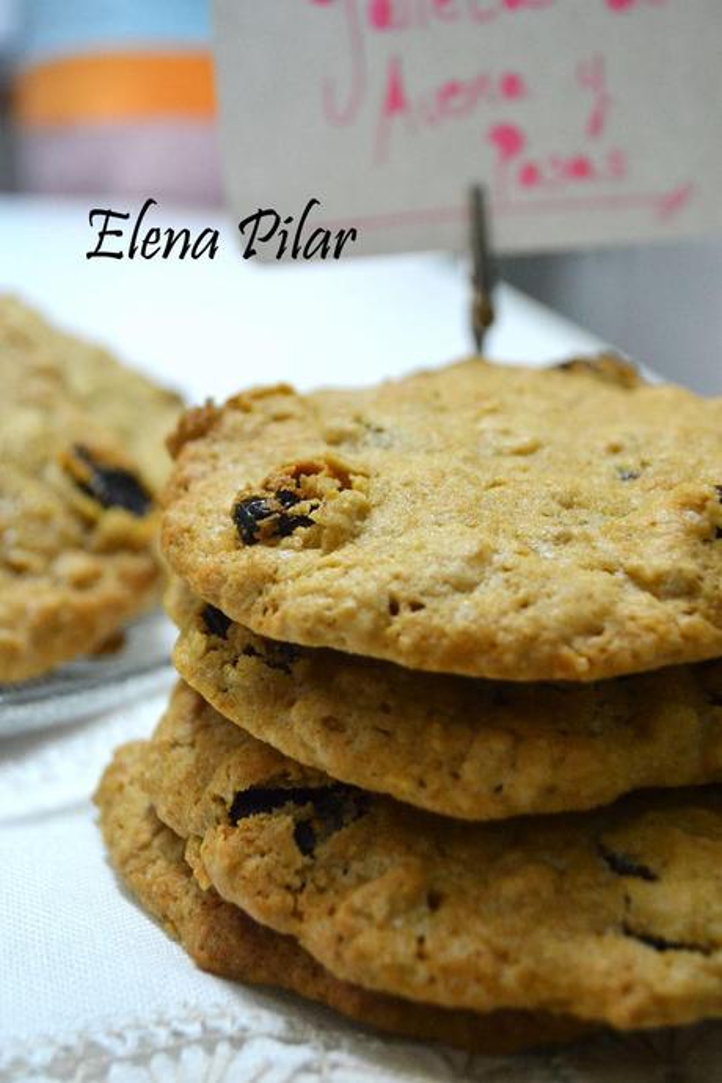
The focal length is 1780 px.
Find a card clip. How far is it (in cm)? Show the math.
Position in the image: (481, 267)
Endpoints: (477, 184), (481, 350)
Size in the image = sqrt((481 - 477)**2 + (350 - 184)**2) = 166 px
True size ~ 2.8 cm
Distance = focal length * true size / size in the image = 1780 * 2.8 / 166 = 30.0 cm
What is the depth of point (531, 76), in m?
0.289
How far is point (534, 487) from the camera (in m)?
0.234
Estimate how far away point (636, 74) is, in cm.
28.8
